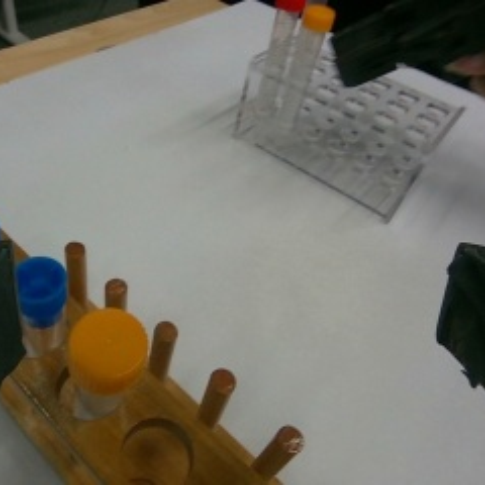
1. Moving sideways, through which edge could the orange cap near <108, 342> leave the frame after the shorter trip: right or left?
Left.
2. Sorting the image centre and the blue cap near <41, 271> by x descending, which comes first, the centre or the object?
The centre.
